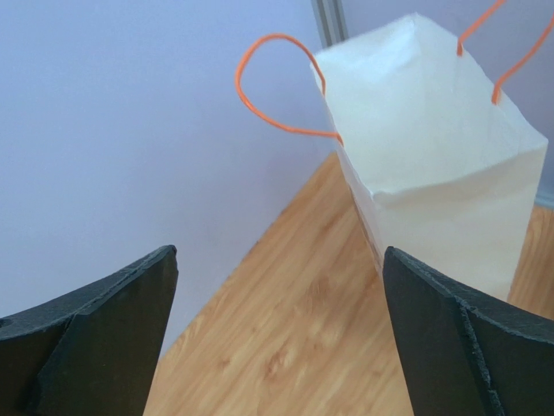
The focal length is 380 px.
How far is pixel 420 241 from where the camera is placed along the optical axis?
11.04 inches

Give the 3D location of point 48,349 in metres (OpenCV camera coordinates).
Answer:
(-0.042, 0.026, 0.068)

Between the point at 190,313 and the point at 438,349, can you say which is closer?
the point at 438,349

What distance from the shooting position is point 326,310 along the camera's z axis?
49.3 centimetres

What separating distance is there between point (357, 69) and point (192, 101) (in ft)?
0.630

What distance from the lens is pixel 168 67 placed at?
409 mm

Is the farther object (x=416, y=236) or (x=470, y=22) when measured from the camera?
(x=470, y=22)

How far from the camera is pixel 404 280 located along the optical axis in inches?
4.85

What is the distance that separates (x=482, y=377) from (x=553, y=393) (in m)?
0.020

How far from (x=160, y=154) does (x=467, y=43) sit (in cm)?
40.4

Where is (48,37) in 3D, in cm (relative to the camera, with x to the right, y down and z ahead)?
(-19.6, -14.6, 32.1)

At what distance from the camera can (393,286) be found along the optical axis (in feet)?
0.441

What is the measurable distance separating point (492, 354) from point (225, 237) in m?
0.493

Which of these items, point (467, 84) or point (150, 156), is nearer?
point (467, 84)

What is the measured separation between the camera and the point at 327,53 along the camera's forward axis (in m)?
0.384

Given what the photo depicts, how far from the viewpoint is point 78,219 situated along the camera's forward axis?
38.4cm

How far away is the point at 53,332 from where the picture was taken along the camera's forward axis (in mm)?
70
